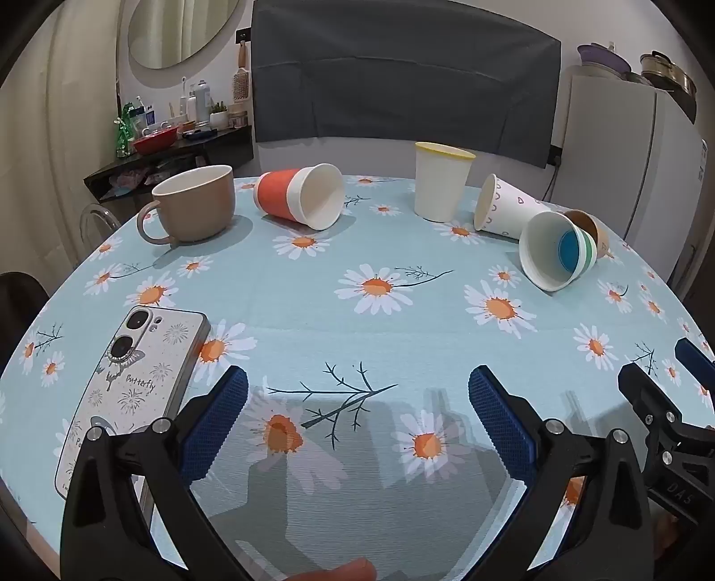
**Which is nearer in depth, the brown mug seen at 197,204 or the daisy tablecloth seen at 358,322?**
The daisy tablecloth.

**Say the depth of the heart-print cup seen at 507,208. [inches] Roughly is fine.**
11 inches.

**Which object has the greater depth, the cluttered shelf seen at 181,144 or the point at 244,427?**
The cluttered shelf seen at 181,144.

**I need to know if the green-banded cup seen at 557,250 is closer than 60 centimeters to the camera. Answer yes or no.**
Yes.

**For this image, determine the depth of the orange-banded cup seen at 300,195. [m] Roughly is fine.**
0.25 meters.

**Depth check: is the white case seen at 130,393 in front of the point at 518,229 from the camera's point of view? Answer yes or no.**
Yes.

